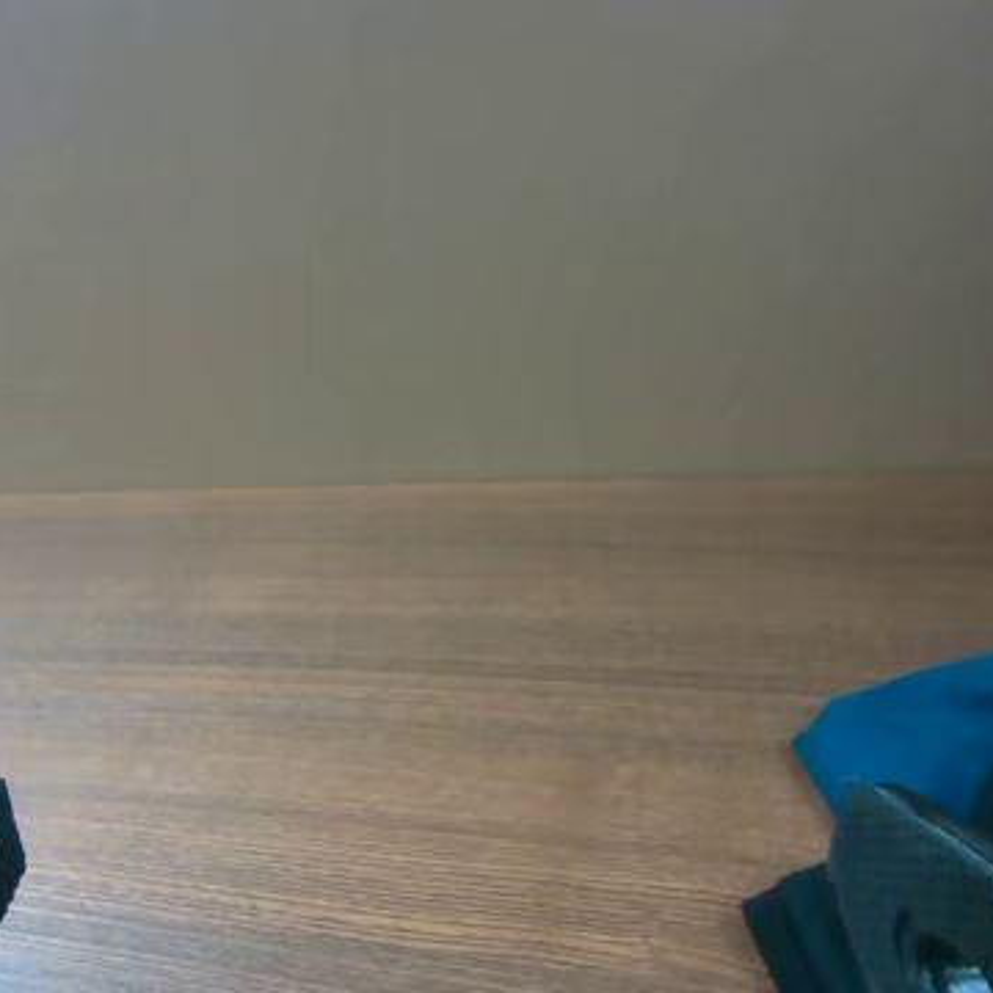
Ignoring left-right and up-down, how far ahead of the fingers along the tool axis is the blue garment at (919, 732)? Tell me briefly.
The blue garment at (919, 732) is 201 mm ahead.

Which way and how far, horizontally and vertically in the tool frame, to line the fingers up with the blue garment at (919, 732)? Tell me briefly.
Shift 188 mm to the right and 153 mm down.

